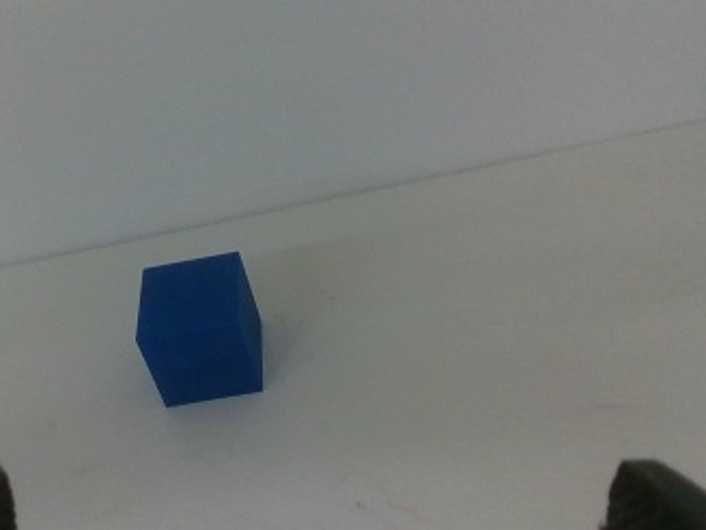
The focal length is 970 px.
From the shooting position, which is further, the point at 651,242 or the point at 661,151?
the point at 661,151

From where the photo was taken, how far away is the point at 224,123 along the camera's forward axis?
1.851ft

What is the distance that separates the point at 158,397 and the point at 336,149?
0.608 ft

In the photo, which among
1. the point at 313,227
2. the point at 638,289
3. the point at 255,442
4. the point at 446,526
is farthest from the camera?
the point at 313,227

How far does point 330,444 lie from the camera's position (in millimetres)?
461

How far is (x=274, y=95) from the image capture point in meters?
0.555

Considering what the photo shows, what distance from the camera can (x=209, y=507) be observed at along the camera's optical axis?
1.457 feet

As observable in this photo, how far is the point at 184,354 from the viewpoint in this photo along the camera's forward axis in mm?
464

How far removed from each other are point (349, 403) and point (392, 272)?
0.311ft

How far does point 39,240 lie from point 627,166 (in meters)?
0.358

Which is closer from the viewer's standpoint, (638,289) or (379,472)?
(379,472)

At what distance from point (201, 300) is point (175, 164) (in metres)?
0.139

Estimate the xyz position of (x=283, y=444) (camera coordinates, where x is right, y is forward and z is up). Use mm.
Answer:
(-33, 464, -86)

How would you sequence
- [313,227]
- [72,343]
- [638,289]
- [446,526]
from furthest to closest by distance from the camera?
[313,227] → [72,343] → [638,289] → [446,526]

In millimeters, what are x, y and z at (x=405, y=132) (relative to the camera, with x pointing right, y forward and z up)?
(31, 581, 78)

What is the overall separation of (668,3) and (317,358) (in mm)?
269

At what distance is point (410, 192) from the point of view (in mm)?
593

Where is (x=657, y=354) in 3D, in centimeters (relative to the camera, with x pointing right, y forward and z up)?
(14.1, 47.2, -4.2)

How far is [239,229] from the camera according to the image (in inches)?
23.35

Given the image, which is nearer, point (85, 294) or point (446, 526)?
point (446, 526)

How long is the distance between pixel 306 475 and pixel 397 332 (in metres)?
0.096

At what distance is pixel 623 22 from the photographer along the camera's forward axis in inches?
21.68

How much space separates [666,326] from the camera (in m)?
0.484
